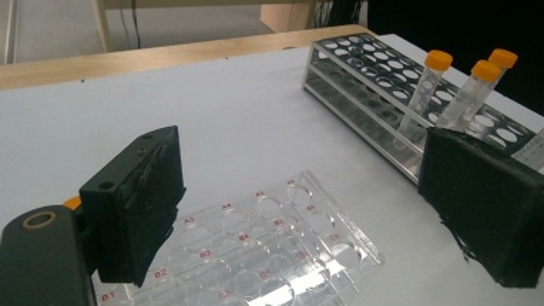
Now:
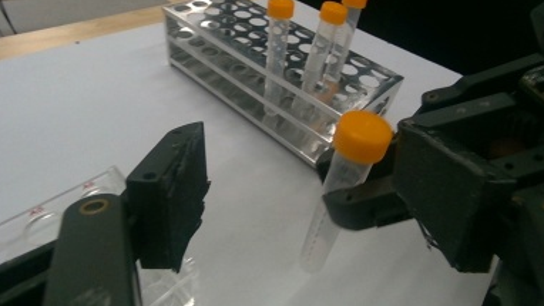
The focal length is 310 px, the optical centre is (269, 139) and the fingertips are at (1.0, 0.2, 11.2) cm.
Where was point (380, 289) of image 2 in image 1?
out of view
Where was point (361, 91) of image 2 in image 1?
[499, 143]
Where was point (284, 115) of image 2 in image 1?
[416, 151]
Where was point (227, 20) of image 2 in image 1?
[368, 59]
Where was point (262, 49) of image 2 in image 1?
[403, 90]
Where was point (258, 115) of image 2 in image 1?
[384, 146]
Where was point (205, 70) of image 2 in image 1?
[342, 99]
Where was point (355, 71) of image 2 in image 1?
[491, 124]
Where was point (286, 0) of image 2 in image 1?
[444, 55]
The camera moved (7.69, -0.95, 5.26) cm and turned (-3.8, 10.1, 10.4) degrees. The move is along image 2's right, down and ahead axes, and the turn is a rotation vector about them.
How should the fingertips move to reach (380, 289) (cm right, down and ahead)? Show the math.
Match in image 1: out of view, so can't triangulate
Estimated depth ~ 21.6 cm
Right of the camera ~ 7.9 cm
Down from the camera ~ 10.5 cm
Offset = (right, down, depth) - fingertips = (7.9, 10.5, 21.6) - (1.0, 0.2, 11.2) = (6.9, 10.3, 10.4) cm
Between the fingers? no
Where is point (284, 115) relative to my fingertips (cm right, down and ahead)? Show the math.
Match in image 1: (416, 151)
Lens distortion: small
Without the rotation = (416, 151) rotated by (3.8, -10.1, -10.4) degrees = (352, 110)
Shift in x = 352 - 284 = 68 px
Pixels from centre = 352 - 269 = 83 px
Depth = (focal length * move right - pixels from centre * move ahead) / shift = (310 * 7.69 - 83 * 5.26) / 68 = (2383.9 - 436.58) / 68 = 1947.32 / 68 = 28.6 cm
Right of the camera = (x - centre x) * depth / focal length = (284 - 269) * 28.6 / 310 = 1.4 cm
Down from the camera = (y - centre y) * depth / focal length = (115 - 139) * 28.6 / 310 = -2.2 cm
Offset = (right, down, depth) - fingertips = (1.4, -2.2, 28.6) - (1.0, 0.2, 11.2) = (0.4, -2.4, 17.4) cm
Between the fingers? no
